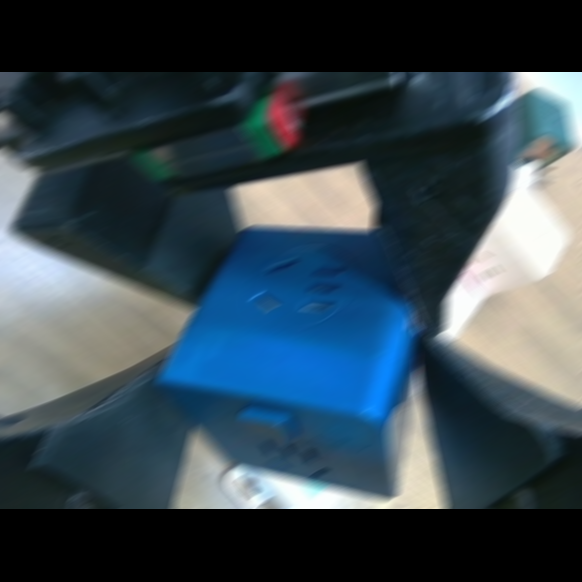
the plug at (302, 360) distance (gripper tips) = 51 mm
